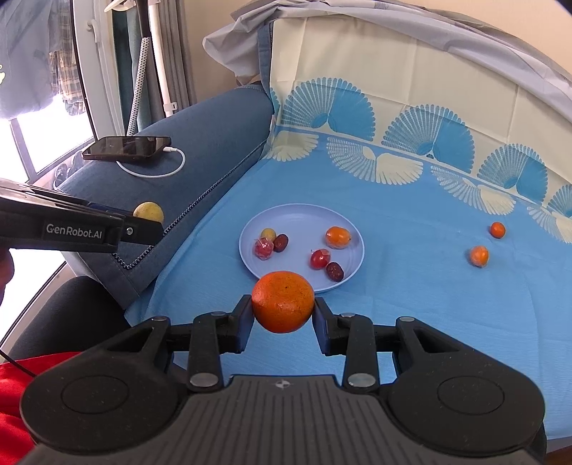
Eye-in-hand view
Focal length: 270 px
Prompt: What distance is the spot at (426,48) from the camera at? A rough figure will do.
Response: 19 inches.

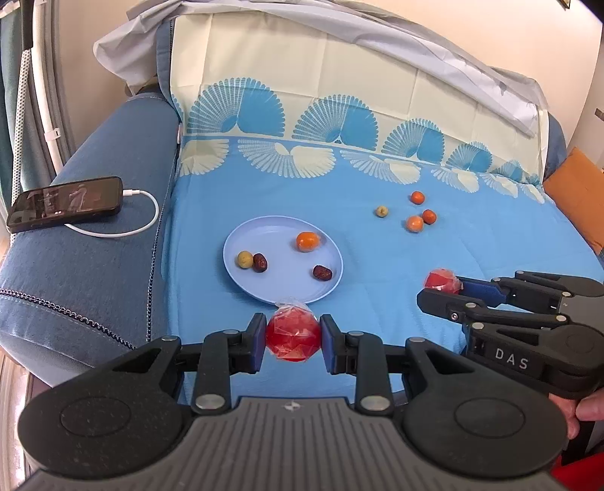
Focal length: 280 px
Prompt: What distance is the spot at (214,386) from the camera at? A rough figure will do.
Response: 3 inches.

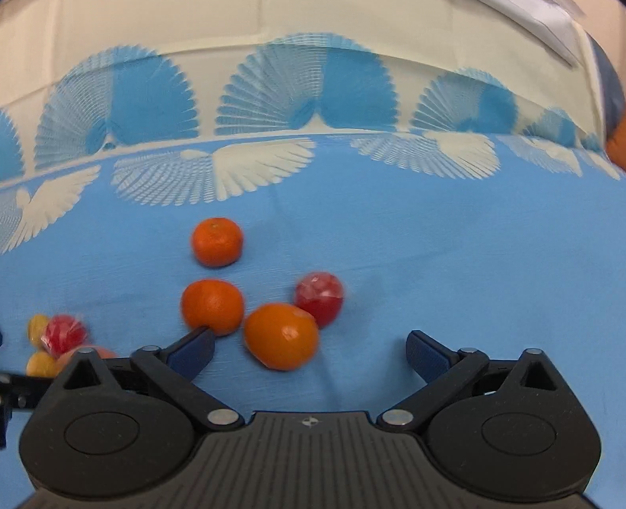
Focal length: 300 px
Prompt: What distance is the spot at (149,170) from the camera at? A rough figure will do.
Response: 13 inches.

